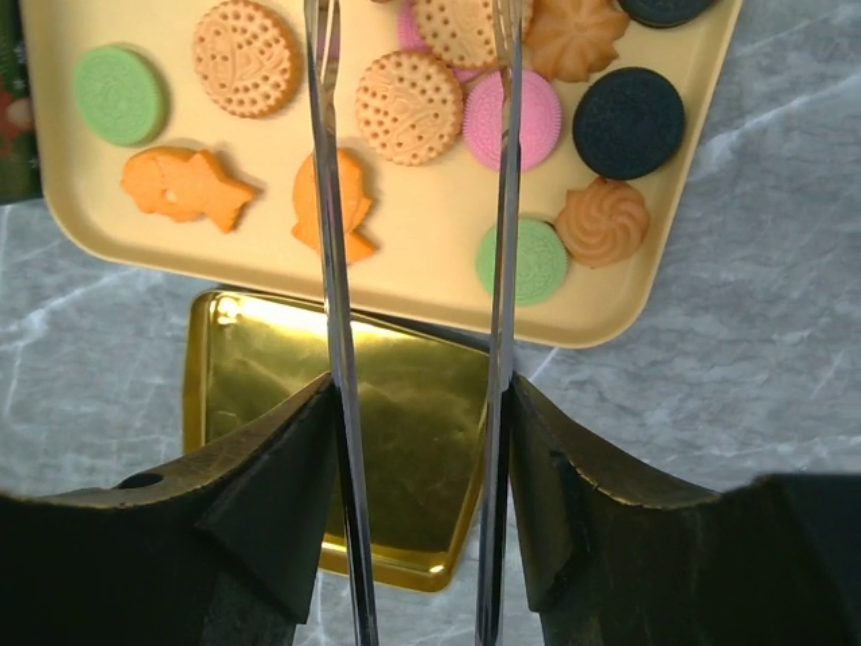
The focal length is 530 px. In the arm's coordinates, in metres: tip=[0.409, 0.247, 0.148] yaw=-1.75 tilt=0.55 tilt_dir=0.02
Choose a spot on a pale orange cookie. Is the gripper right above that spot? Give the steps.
Pale orange cookie: pixel (246, 50)
Going straight down, the gripper lands at: (464, 274)
Gap right in the image ~ -0.096 m
Gap up in the image ~ 0.104 m
Image right, in the arm's axes = (cos(yaw), sin(yaw)) = (cos(-1.75), sin(-1.75)) = (-0.178, -0.984)
Image up, in the arm's axes = (-sin(yaw), cos(yaw)) = (0.984, -0.178)
Move = gap right * image right + gap up * image up = -0.096 * (-0.178, -0.984) + 0.104 * (0.984, -0.178) = (0.119, 0.076) m
Goal = tip + move = (0.409, 0.247) + (0.119, 0.076) = (0.528, 0.323) m
Distance to move = sqrt(0.119**2 + 0.076**2) = 0.141 m
Lined up (within 0.02 m)? 0.141 >= 0.02, so no
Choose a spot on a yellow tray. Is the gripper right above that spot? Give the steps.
Yellow tray: pixel (428, 221)
Going straight down, the gripper lands at: (464, 274)
Gap right in the image ~ -0.018 m
Gap up in the image ~ 0.026 m
Image right, in the arm's axes = (cos(yaw), sin(yaw)) = (cos(-1.75), sin(-1.75)) = (-0.178, -0.984)
Image up, in the arm's axes = (-sin(yaw), cos(yaw)) = (0.984, -0.178)
Move = gap right * image right + gap up * image up = -0.018 * (-0.178, -0.984) + 0.026 * (0.984, -0.178) = (0.029, 0.013) m
Goal = tip + move = (0.409, 0.247) + (0.029, 0.013) = (0.438, 0.260) m
Distance to move = sqrt(0.029**2 + 0.013**2) = 0.032 m
Lined up (within 0.02 m)? 0.032 >= 0.02, so no
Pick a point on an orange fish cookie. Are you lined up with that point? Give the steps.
Orange fish cookie: pixel (183, 185)
Going straight down, the gripper lands at: (464, 274)
Gap right in the image ~ -0.134 m
Gap up in the image ~ 0.046 m
Image right, in the arm's axes = (cos(yaw), sin(yaw)) = (cos(-1.75), sin(-1.75)) = (-0.178, -0.984)
Image up, in the arm's axes = (-sin(yaw), cos(yaw)) = (0.984, -0.178)
Move = gap right * image right + gap up * image up = -0.134 * (-0.178, -0.984) + 0.046 * (0.984, -0.178) = (0.069, 0.124) m
Goal = tip + move = (0.409, 0.247) + (0.069, 0.124) = (0.478, 0.371) m
Distance to move = sqrt(0.069**2 + 0.124**2) = 0.142 m
Lined up (within 0.02 m)? 0.142 >= 0.02, so no
